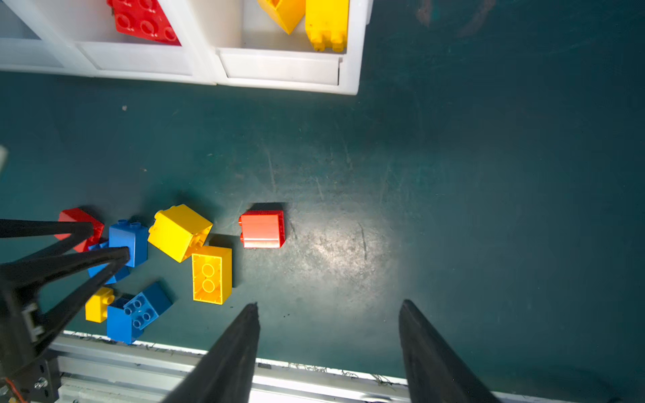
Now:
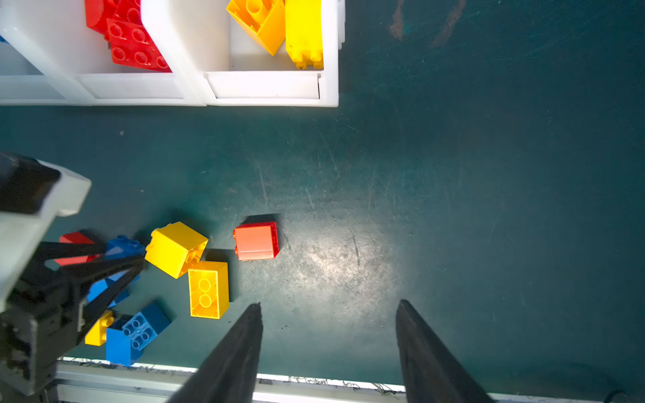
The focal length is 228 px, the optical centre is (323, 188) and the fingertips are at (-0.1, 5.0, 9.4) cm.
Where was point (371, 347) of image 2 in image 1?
[373, 340]
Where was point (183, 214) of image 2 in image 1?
[187, 197]
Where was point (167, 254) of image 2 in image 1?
[171, 238]
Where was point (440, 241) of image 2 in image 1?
[450, 240]
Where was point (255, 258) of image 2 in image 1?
[260, 246]
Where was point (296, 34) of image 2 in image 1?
[318, 12]
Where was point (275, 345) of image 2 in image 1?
[277, 332]
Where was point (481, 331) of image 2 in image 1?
[484, 331]
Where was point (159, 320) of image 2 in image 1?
[161, 301]
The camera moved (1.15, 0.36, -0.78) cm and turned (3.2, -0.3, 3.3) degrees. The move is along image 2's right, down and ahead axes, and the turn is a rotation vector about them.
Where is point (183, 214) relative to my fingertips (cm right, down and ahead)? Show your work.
Match in image 1: (187, 197)
Lens distortion: small
With the camera's turn undone = (187, 197) rotated by (-3.2, 0.3, -3.3) degrees = (189, 218)
Shift in x = 189 − 183 = 6 px, too small to triangulate
Depth ≈ 24.8 cm
Right of the camera = (x − centre x) × depth ÷ focal length = (183 − 323) × 24.8 ÷ 228 = -15.2 cm
Down from the camera = (y − centre y) × depth ÷ focal length = (214 − 188) × 24.8 ÷ 228 = 2.8 cm
Offset = (right, down, depth) − fingertips = (-15.2, 2.8, 24.8) − (-0.1, 5.0, 9.4) = (-15.1, -2.2, 15.4) cm
Would the fingertips close on that exact spot? no
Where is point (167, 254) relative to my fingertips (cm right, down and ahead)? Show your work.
Match in image 1: (171, 238)
Lens distortion: small
With the camera's turn undone = (171, 238) rotated by (-3.2, 0.3, -3.3) degrees = (174, 260)
Shift in x = 174 − 167 = 7 px, too small to triangulate
Depth ≈ 22.2 cm
Right of the camera ≈ -15.3 cm
Down from the camera ≈ 6.1 cm
Offset = (right, down, depth) − fingertips = (-15.3, 6.1, 22.2) − (-0.1, 5.0, 9.4) = (-15.2, 1.1, 12.8) cm
Would the fingertips close on that exact spot? no
